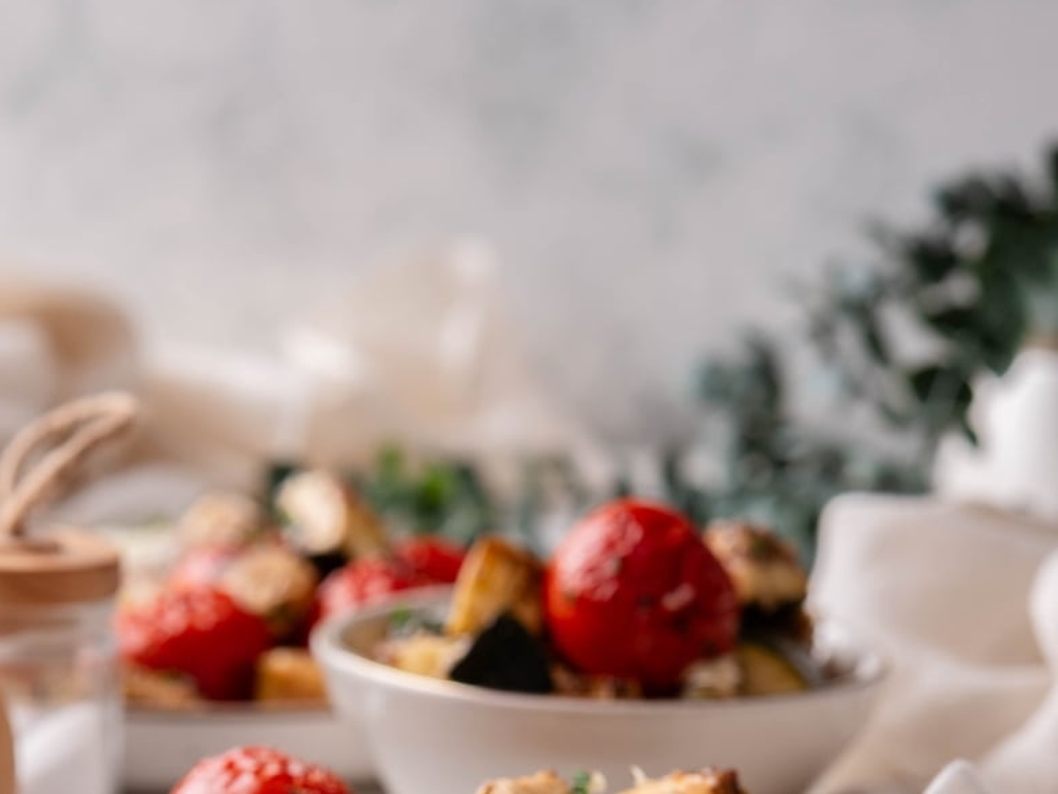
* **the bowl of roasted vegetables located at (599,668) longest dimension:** 13.8 centimeters
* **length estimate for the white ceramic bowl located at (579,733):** 13.0 centimeters
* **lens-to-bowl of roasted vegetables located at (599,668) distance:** 80.4 centimeters
